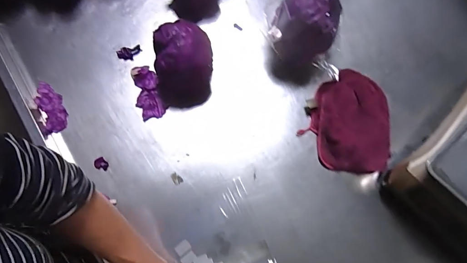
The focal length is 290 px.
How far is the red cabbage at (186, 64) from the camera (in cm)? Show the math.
Edges: (182, 19), (182, 107)
Physical size ≈ 16.2 cm
Size in pixels = 107 - 19 = 88 px
Distance = focal length × physical size / size in pixels = 290 × 16.2 / 88 = 53.4 cm
